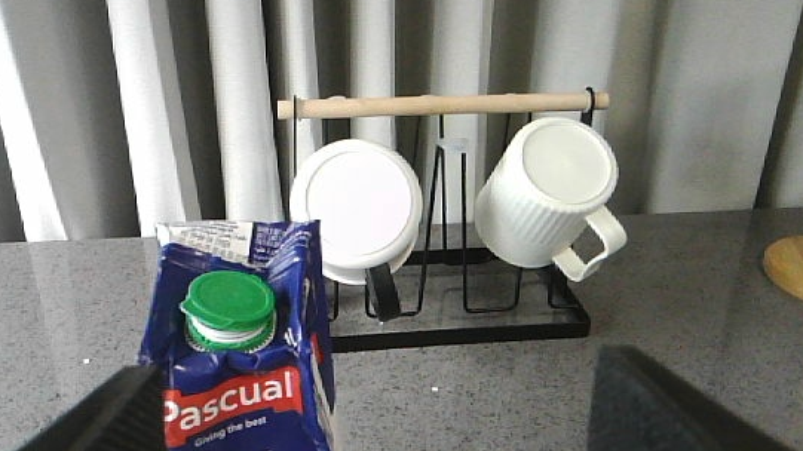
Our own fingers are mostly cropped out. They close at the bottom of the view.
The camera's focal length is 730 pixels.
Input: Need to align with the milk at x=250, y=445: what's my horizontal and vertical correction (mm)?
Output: The sideways and vertical offset from the gripper's axis to the milk at x=250, y=445 is 49 mm to the left and 93 mm down.
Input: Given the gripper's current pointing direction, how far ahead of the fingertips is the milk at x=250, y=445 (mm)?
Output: Depth-wise, along the approach, the milk at x=250, y=445 lies in front of the fingers by 118 mm.
